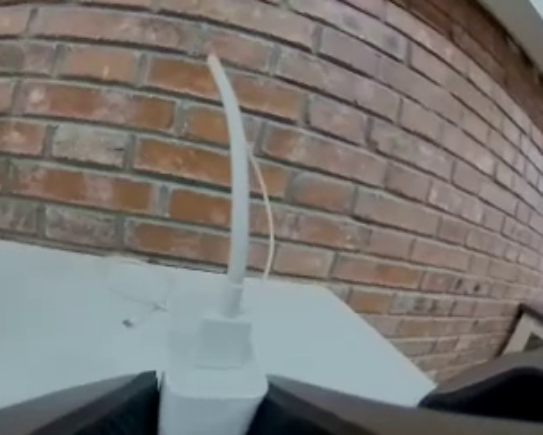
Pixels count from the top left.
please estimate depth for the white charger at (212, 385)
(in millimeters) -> 70 mm
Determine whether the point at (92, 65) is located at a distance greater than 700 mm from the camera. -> No
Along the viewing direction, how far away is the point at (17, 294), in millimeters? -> 190 mm
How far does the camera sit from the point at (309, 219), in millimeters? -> 459 mm
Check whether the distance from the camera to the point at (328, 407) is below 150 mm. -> Yes
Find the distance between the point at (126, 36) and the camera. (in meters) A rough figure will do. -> 0.31 m
